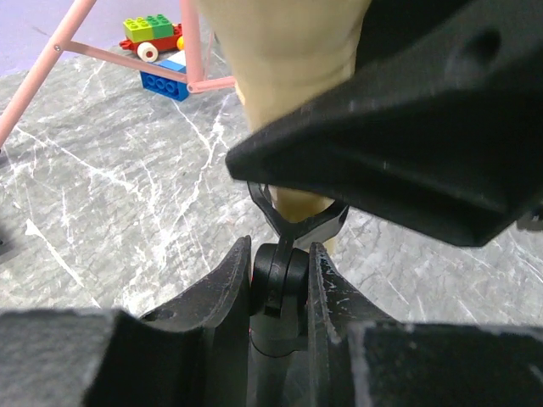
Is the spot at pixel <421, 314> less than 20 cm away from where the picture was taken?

no

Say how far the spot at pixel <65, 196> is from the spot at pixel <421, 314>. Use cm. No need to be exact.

36

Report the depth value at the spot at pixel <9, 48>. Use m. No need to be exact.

0.52

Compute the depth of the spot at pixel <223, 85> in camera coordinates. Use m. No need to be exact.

0.41

